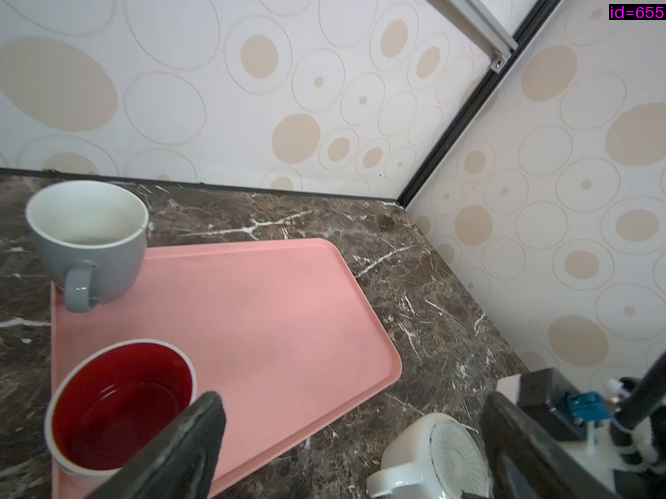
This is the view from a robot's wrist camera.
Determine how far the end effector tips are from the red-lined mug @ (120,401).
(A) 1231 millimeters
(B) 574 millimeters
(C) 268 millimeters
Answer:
(C)
